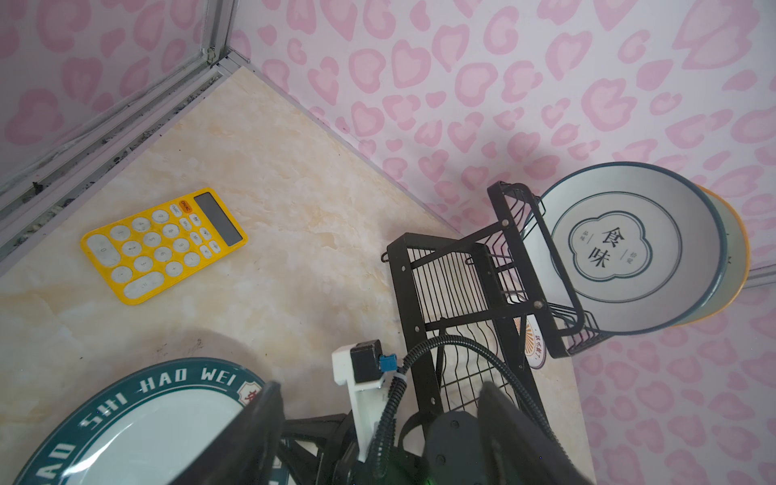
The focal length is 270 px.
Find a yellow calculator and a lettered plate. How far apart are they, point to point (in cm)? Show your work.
Yellow calculator: at (149, 249), depth ≈ 30.2 cm
Lettered plate: at (634, 224), depth ≈ 32.8 cm
Difference across the image ≈ 56.7 cm
Depth difference = 32.8 − 30.2 = 2.6 cm
Distance = √(difference across the image² + depth difference²) = √(56.7² + 2.6²) = 56.8 cm
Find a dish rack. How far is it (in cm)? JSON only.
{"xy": [467, 288], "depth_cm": 62.4}
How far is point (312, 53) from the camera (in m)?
0.500
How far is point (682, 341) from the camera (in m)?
0.706
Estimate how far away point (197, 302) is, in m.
0.320
